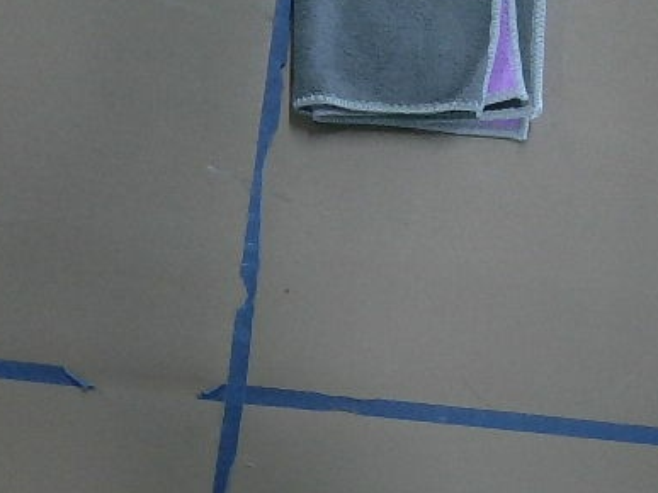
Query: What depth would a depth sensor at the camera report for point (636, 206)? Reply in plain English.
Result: Estimated at 0.428m.
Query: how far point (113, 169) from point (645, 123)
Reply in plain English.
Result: Around 0.292m.
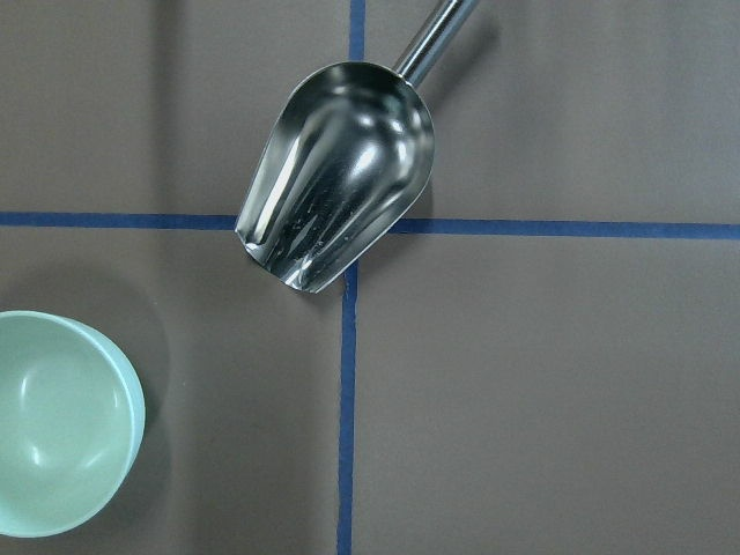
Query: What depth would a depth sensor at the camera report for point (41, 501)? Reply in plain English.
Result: Estimated at 0.350m.
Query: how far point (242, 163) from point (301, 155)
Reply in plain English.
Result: Around 0.052m.
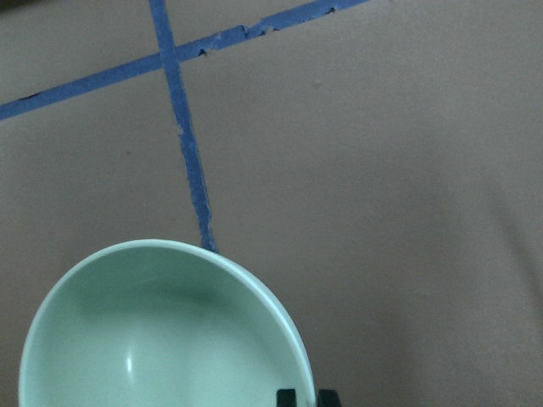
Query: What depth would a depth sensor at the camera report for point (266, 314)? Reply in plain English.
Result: Estimated at 0.184m.
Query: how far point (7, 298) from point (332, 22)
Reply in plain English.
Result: Around 0.257m.
